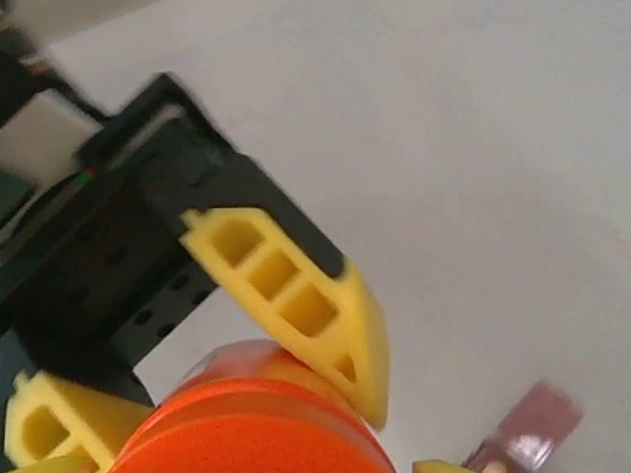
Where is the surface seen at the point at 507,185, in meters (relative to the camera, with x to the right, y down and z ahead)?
(0.133, -0.035, 0.454)

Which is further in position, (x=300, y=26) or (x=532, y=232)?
(x=300, y=26)

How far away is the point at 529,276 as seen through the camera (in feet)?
1.356

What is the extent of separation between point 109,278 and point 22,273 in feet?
0.084

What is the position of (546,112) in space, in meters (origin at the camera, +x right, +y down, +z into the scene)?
(0.170, -0.091, 0.485)

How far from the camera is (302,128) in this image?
50.4 cm

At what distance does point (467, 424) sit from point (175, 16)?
1.501 ft

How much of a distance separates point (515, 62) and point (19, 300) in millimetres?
457

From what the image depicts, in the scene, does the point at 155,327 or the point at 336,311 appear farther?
the point at 155,327

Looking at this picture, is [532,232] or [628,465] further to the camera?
[532,232]

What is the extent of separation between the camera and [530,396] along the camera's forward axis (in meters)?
0.338

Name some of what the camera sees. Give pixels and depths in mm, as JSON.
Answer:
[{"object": "containers", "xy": [530, 424], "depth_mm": 335}]

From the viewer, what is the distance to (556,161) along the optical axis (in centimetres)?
46.0

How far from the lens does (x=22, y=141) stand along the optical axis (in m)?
0.135

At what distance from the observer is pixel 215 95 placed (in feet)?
1.760

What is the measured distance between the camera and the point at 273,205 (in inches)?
5.67

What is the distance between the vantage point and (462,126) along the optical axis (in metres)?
0.487

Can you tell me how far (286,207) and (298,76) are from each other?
1.353 ft
